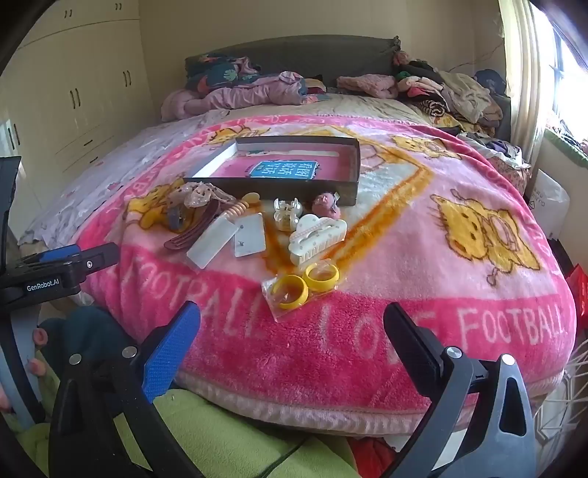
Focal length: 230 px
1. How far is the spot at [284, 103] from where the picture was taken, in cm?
about 119.8 centimetres
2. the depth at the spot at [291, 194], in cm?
about 33.5 centimetres
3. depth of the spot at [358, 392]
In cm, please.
about 16.6 centimetres
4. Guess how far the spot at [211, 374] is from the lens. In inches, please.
about 7.7 inches
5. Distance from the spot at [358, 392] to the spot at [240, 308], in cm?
about 14.4 centimetres
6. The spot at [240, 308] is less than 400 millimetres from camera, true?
yes
